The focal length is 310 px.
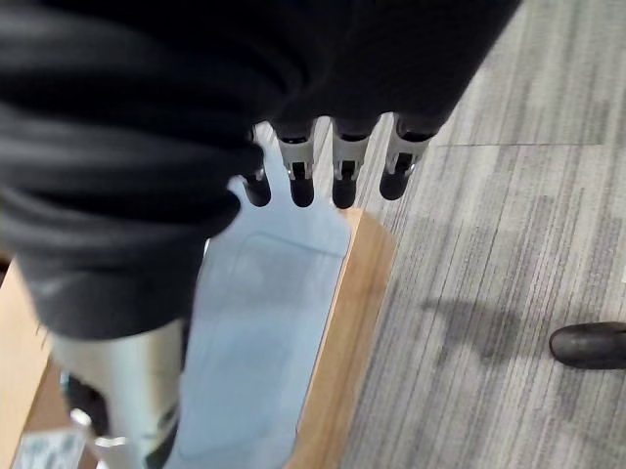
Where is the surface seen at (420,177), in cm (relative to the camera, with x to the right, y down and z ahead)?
(25.8, -15.4, 65.7)

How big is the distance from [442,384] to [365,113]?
1.952 feet

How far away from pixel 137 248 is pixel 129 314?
0.079ft

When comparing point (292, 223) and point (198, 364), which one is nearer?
point (198, 364)

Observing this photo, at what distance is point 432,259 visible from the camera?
61.0 cm

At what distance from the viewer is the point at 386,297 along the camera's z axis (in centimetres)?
64.7

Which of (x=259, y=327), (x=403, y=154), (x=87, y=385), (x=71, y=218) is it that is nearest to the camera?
(x=71, y=218)

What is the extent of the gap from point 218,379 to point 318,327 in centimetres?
19.0

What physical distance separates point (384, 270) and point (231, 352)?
1.271 feet

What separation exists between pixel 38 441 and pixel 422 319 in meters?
0.571

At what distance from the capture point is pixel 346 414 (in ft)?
1.974

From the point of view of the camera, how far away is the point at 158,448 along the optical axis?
0.355ft

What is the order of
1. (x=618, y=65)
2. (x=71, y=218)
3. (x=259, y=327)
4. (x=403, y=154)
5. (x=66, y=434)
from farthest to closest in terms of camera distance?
(x=618, y=65)
(x=259, y=327)
(x=66, y=434)
(x=403, y=154)
(x=71, y=218)

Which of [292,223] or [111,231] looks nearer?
[111,231]

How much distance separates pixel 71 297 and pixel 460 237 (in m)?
0.633

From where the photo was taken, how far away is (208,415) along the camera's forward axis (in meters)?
0.317

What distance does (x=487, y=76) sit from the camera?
2.018ft

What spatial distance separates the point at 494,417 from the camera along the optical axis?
50.7 cm

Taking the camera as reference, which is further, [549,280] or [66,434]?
[549,280]

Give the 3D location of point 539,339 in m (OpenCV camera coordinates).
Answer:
(0.384, 0.143, 0.495)

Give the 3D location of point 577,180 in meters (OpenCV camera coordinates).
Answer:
(0.457, -0.114, 0.506)

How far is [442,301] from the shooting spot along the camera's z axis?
0.585 meters

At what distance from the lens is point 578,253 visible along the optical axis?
488mm
